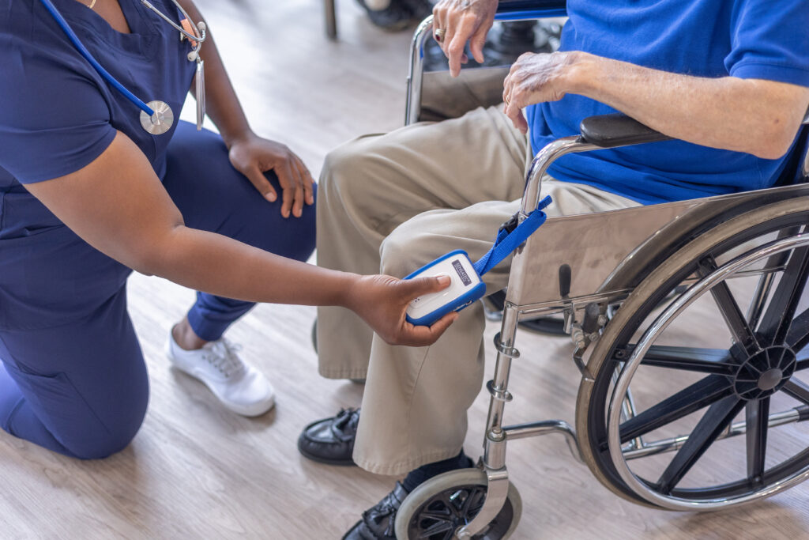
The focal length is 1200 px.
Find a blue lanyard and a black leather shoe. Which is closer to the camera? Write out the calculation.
Blue lanyard: pixel (512, 238), depth ≈ 171.7 cm
Black leather shoe: pixel (331, 438), depth ≈ 220.8 cm
Compare the depths: 171.7 < 220.8
Answer: blue lanyard
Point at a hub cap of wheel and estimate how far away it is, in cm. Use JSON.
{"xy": [765, 372], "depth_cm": 187.0}
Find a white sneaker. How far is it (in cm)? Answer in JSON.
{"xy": [225, 375], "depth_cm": 233.4}
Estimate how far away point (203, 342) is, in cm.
236.3
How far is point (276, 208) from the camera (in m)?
2.149
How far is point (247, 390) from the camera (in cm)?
231.7
